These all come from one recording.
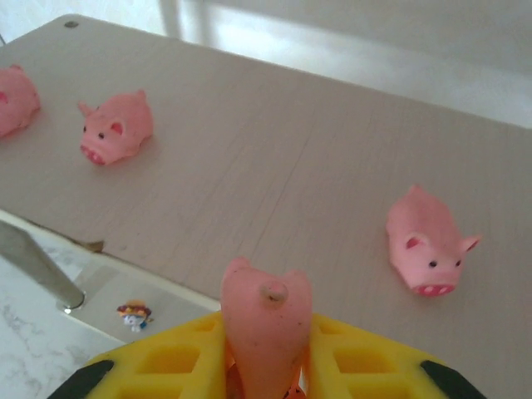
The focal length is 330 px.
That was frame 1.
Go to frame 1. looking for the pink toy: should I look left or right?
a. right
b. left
a
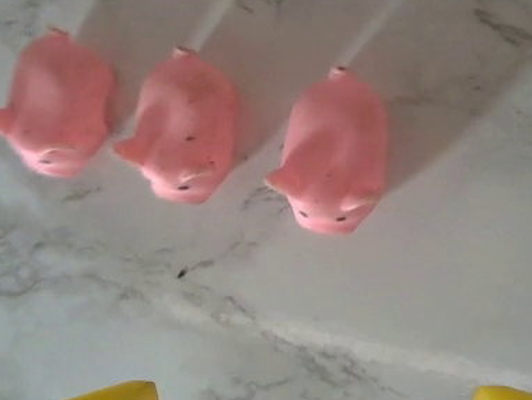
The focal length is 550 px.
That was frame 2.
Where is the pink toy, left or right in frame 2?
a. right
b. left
b
